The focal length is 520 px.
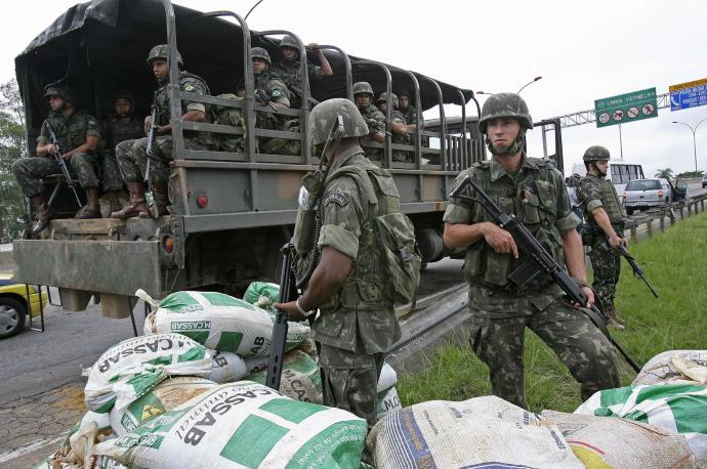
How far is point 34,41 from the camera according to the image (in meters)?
4.30

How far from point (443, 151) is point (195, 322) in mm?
4949

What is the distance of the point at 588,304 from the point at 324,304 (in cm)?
121

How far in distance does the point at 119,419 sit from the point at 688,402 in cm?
183

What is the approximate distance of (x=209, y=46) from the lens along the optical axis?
493 cm

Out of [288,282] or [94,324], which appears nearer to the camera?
[288,282]

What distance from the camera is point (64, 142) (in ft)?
15.7

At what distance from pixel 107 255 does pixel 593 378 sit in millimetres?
3331

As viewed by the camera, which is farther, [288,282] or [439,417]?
[288,282]

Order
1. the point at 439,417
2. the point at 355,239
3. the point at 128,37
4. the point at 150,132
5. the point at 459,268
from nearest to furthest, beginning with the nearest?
the point at 439,417 < the point at 355,239 < the point at 150,132 < the point at 128,37 < the point at 459,268

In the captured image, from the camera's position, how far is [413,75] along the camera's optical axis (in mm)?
6148

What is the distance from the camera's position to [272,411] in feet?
4.65

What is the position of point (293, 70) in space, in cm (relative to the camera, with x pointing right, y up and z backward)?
(-58, 159, -498)

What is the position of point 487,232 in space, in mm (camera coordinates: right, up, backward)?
(610, 7, -2359)

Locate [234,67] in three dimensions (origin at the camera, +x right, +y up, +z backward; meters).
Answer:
(-1.30, 1.82, -5.62)

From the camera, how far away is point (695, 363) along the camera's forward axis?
1.90 metres

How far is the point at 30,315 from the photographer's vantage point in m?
5.84

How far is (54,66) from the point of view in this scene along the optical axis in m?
4.85

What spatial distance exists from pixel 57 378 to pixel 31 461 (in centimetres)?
157

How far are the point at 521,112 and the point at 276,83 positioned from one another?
2.53m

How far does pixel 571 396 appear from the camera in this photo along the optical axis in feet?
10.1

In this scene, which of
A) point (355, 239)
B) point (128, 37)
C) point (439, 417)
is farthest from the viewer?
point (128, 37)

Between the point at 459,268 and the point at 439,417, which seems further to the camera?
the point at 459,268
